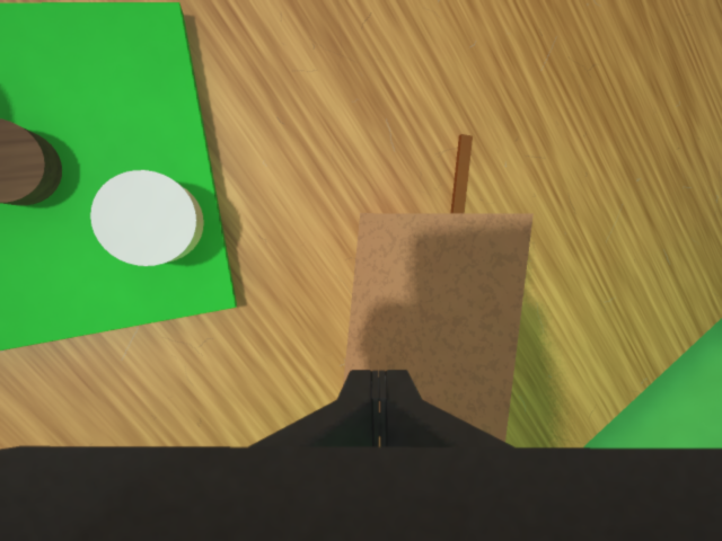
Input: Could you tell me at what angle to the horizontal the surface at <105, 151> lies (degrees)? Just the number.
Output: 0
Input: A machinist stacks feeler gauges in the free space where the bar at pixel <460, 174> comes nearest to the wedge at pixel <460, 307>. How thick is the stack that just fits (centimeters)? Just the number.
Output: 1.0
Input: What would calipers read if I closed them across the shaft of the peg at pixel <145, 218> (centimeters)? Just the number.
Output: 4.9
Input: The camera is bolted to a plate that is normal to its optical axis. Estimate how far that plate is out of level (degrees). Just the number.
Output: 15
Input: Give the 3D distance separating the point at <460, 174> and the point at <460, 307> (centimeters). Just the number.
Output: 11.8
